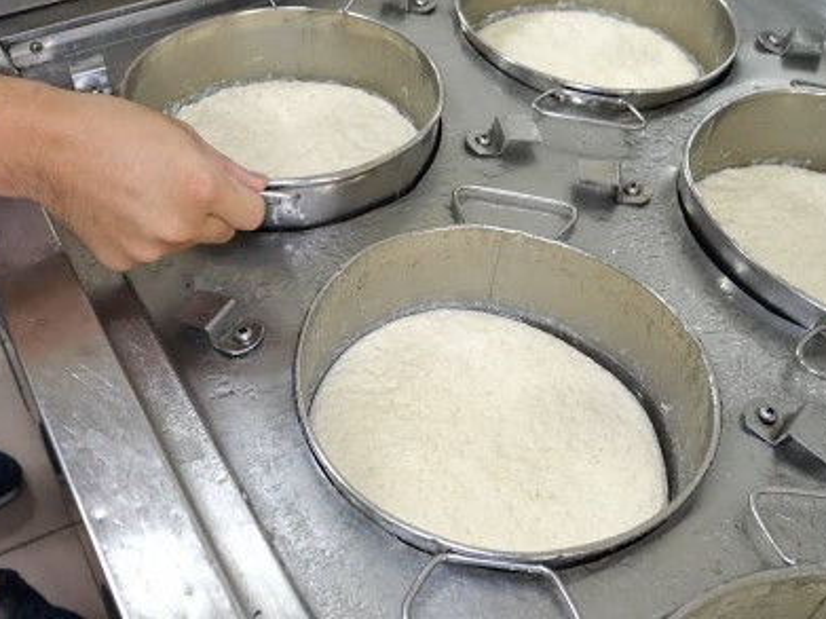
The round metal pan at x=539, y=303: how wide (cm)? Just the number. 23.0
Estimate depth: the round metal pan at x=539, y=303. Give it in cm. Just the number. 63.6
